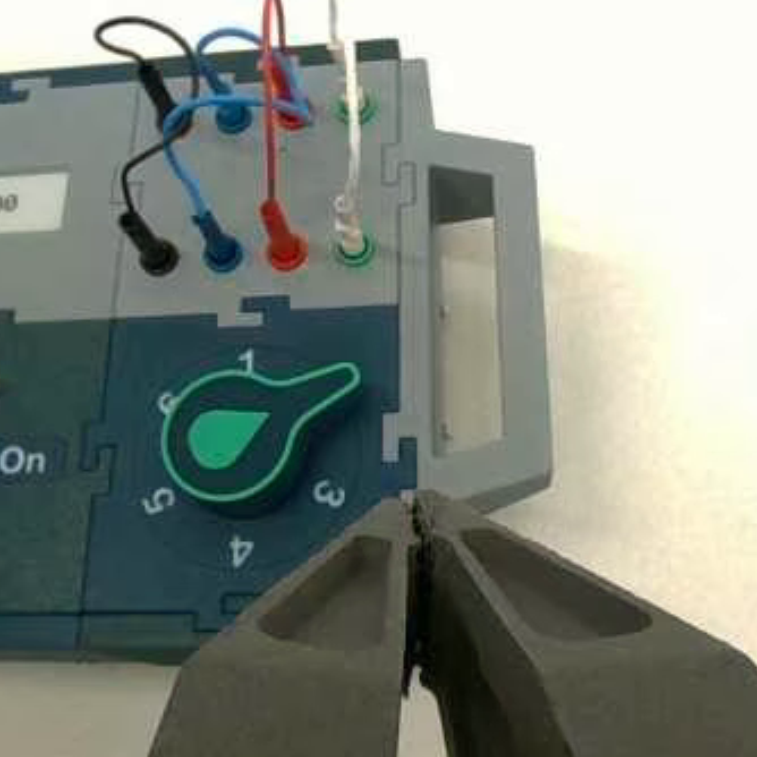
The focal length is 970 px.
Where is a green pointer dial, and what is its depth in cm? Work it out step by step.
Position in the image: (245, 418)
Endpoints: (259, 376), (264, 509)
Size in the image = sqrt((264 - 259)^2 + (509 - 376)^2) = 133 px
Actual size ≈ 4.0 cm
Distance = focal length * actual size / size in the image = 970 * 4.0 / 133 = 29.2 cm
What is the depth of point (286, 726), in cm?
7.4
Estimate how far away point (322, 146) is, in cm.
34.7
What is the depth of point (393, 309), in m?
0.320
